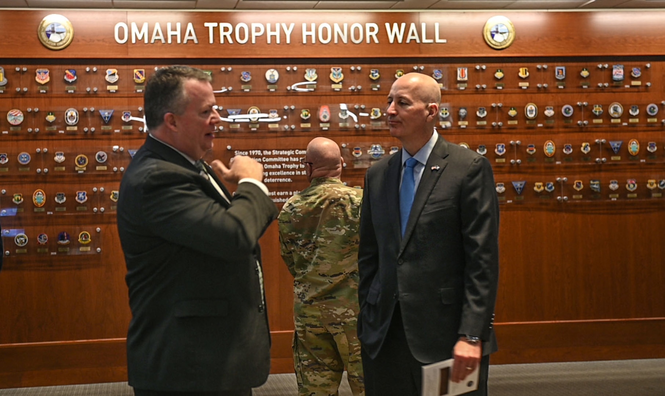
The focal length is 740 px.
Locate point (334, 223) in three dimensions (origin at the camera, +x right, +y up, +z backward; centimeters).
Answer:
(1, -14, -399)

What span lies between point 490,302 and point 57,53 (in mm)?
4679

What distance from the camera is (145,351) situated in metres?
2.21

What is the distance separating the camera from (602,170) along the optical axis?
6711mm

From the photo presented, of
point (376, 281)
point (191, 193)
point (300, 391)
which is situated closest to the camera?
point (191, 193)

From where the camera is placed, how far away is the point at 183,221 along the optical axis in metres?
2.12

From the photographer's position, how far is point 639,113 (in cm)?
675

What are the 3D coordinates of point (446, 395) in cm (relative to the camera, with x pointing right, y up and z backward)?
(40, -70, -262)

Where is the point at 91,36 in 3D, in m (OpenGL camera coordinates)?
(-1.99, 1.33, -6.11)

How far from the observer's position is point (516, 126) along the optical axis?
661 cm

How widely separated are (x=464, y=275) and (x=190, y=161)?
1131 millimetres

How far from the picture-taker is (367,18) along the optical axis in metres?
6.44

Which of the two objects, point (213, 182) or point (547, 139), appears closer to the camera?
point (213, 182)

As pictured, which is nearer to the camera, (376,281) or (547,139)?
(376,281)

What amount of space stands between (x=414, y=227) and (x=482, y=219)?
253mm

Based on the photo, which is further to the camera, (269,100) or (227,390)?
(269,100)

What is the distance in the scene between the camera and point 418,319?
2.78m

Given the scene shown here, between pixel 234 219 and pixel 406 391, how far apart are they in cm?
116

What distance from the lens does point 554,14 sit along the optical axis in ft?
21.8

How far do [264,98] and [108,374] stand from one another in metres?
2.64

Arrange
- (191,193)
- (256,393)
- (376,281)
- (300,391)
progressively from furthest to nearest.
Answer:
(256,393), (300,391), (376,281), (191,193)

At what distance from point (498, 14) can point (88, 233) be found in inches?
159

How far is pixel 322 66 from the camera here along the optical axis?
21.0 ft
